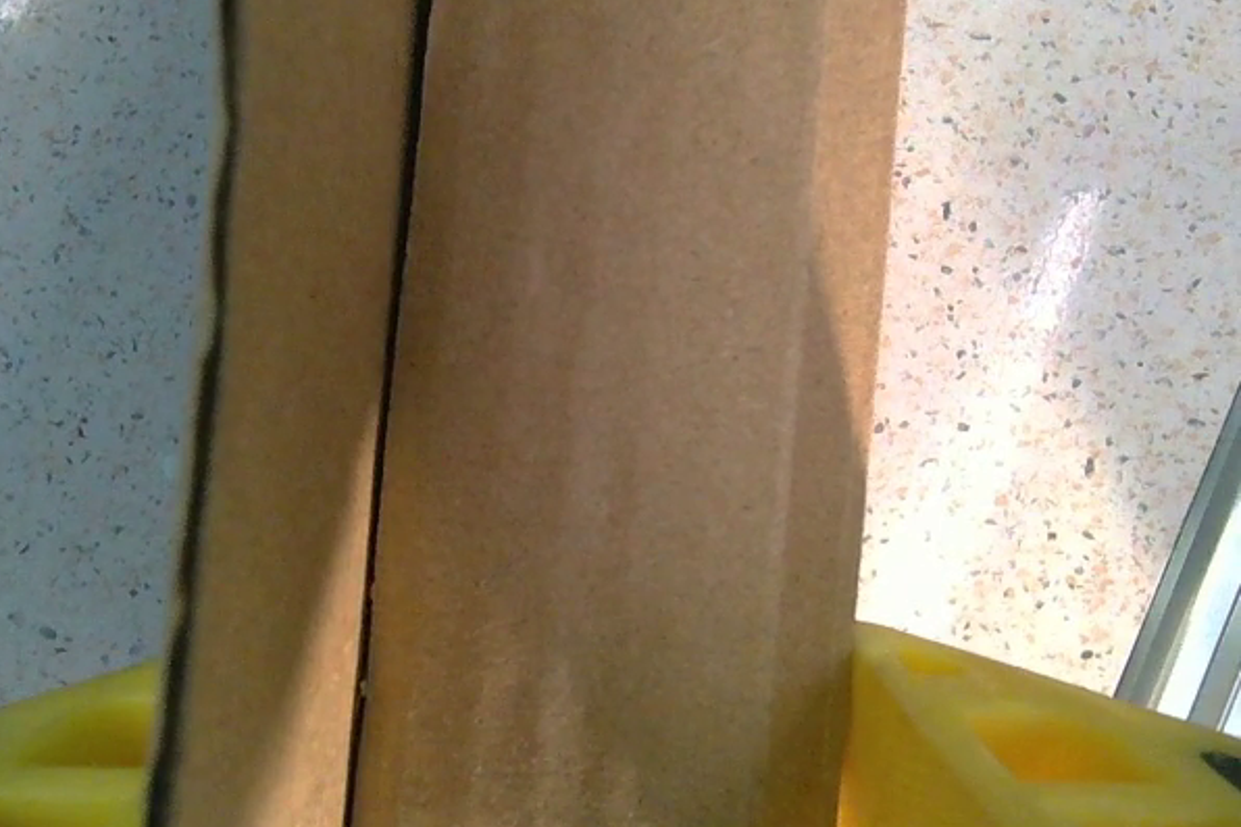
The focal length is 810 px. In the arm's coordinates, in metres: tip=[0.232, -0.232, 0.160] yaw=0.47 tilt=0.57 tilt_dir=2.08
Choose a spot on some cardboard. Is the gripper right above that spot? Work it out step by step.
Cardboard: pixel (586, 417)
Going straight down, the gripper lands at: (585, 663)
Gap right in the picture: about 0.001 m
Gap up in the picture: about 0.028 m
Picture right, in the arm's axes = (cos(yaw), sin(yaw)) = (cos(0.47), sin(0.47)) = (0.892, 0.453)
Picture up, in the arm's axes = (-sin(yaw), cos(yaw)) = (-0.453, 0.892)
Move = gap right * picture right + gap up * picture up = 0.001 * (0.892, 0.453) + 0.028 * (-0.453, 0.892) = (-0.012, 0.025) m
Goal = tip + move = (0.232, -0.232) + (-0.012, 0.025) = (0.220, -0.207) m
Distance to move = sqrt((-0.012)^2 + 0.025^2) = 0.028 m
Lined up (within 0.02 m)? 0.028 >= 0.02, so no
